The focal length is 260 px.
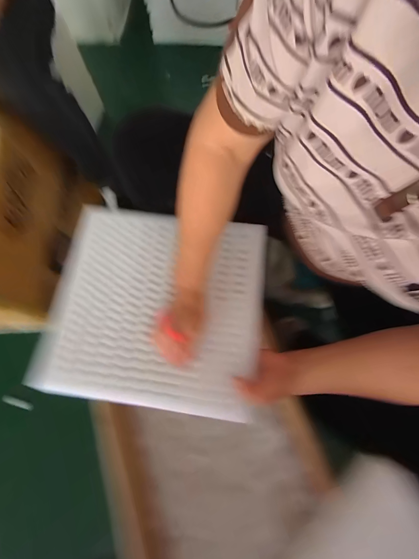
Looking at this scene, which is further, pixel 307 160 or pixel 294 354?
pixel 294 354

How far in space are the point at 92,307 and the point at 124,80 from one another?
1.19 meters

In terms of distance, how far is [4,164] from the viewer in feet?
1.71

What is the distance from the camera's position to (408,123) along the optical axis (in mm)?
169

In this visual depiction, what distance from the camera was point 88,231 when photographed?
482 mm

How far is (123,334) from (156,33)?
1.23 metres

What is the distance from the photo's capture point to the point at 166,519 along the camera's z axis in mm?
452

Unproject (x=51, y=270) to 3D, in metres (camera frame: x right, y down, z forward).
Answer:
(-0.395, -0.022, 0.647)

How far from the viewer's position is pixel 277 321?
2.388 feet

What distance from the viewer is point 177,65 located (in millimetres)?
1149

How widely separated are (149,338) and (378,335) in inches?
13.82

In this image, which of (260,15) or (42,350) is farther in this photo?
(42,350)

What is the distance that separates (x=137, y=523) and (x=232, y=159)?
0.55 m

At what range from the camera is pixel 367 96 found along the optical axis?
0.18m

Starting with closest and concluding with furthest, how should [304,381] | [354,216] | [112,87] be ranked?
1. [354,216]
2. [304,381]
3. [112,87]

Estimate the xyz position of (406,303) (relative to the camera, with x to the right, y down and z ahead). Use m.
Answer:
(0.202, 0.025, 0.266)

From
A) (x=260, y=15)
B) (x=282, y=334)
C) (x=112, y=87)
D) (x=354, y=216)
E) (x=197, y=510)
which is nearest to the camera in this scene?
(x=260, y=15)

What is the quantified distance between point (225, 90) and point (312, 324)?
1.915 ft

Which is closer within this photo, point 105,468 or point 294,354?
point 294,354

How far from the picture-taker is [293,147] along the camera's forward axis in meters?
0.26

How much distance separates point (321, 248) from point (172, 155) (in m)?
0.33

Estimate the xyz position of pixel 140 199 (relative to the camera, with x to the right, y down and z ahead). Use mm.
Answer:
(-139, -162, 526)

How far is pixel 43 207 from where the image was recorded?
1.935 feet
